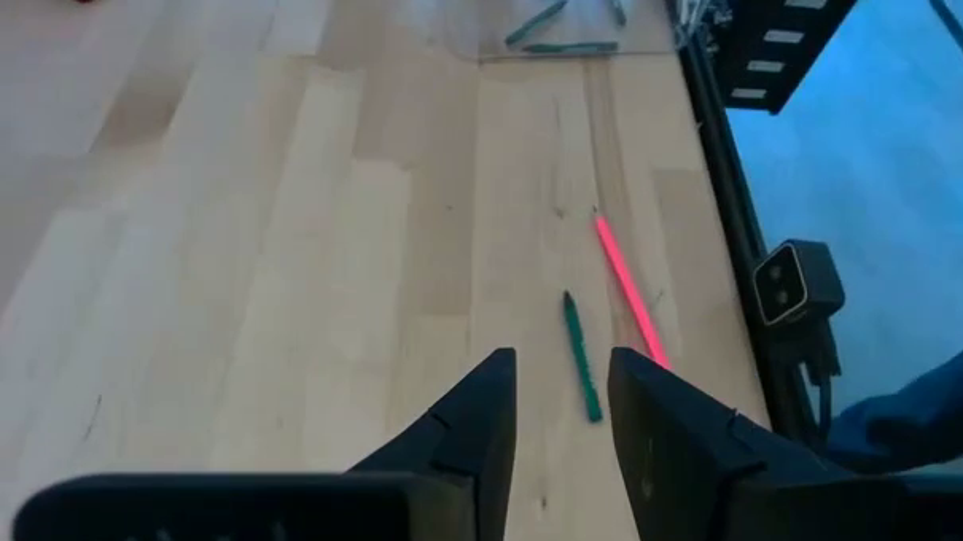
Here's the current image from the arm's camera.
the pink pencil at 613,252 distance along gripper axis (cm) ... 26.1
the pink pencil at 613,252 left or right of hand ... right
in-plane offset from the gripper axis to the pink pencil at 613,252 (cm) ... right: 6.0 / down: 4.4
